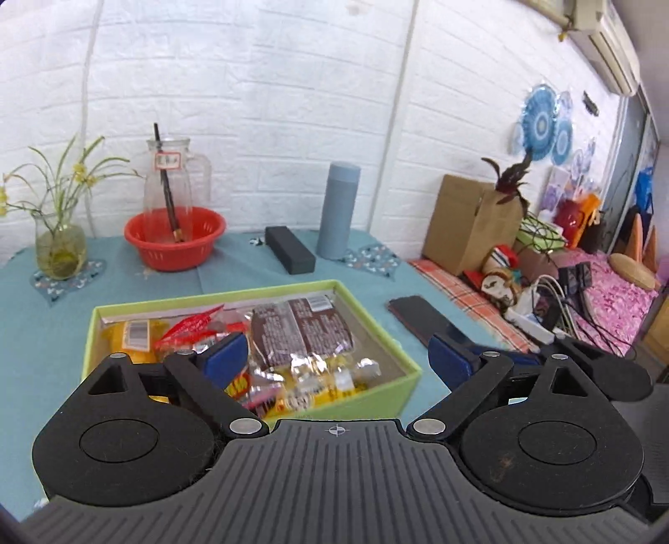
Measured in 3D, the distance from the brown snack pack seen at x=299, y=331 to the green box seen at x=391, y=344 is 8.9 cm.
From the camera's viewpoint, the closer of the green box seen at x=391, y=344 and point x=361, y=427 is point x=361, y=427.
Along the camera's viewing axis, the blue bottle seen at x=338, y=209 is 58.4 cm out.
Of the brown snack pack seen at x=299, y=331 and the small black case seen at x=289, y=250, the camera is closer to the brown snack pack.
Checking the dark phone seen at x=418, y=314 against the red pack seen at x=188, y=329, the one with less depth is the red pack.
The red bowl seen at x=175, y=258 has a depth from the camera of 45.5 cm.
